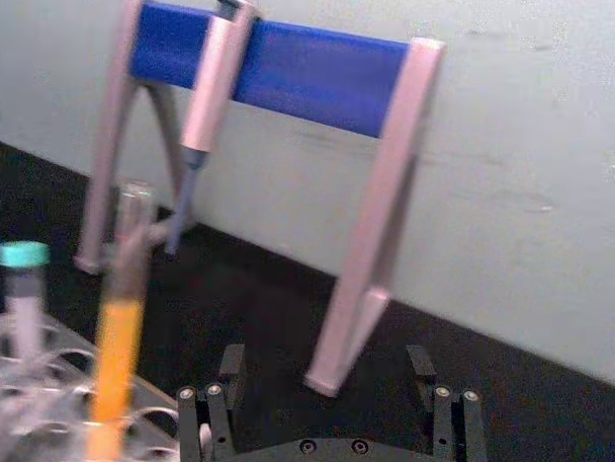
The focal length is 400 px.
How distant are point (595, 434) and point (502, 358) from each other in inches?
3.63

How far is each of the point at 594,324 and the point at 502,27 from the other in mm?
292

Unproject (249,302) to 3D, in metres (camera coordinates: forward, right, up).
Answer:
(0.421, -0.061, -0.075)

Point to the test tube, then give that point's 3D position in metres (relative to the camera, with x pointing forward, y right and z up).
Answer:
[118,342], at (0.210, -0.100, -0.059)

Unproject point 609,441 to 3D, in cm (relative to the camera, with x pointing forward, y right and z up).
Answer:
(32.9, 25.1, -17.5)

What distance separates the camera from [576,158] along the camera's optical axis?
0.347 m

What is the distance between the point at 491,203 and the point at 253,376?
0.277 metres

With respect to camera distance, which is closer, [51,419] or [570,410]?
[51,419]

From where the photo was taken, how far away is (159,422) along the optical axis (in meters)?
0.280

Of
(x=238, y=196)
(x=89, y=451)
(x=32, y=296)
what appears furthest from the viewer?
(x=238, y=196)

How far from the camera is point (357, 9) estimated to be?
1.266 feet

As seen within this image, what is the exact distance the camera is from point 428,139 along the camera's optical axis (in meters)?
0.396

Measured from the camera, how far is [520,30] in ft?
1.094

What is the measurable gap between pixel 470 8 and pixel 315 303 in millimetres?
318

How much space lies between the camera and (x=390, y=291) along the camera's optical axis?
1.535 ft

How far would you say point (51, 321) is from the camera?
257 mm

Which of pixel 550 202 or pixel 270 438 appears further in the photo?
pixel 550 202

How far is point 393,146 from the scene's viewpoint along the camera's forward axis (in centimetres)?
27.9
